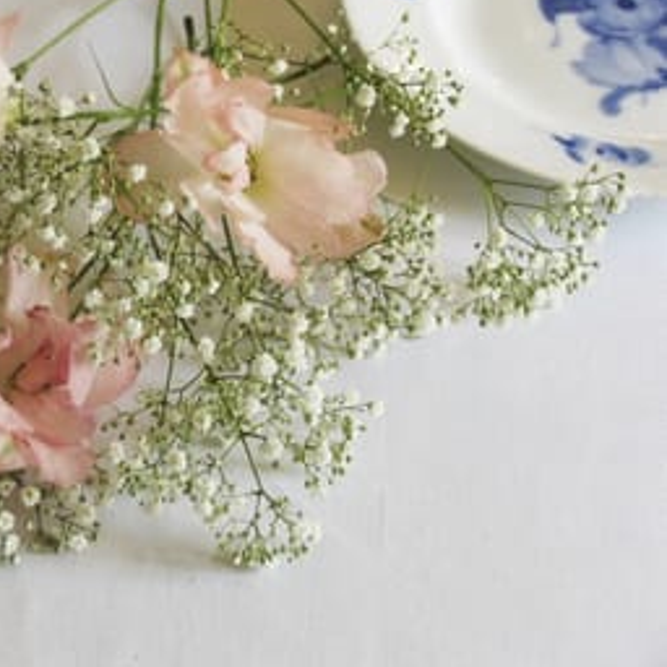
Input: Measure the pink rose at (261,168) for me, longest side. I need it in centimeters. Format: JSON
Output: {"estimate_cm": 6.2}
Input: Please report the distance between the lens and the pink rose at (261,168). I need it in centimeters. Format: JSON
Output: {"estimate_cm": 61.1}
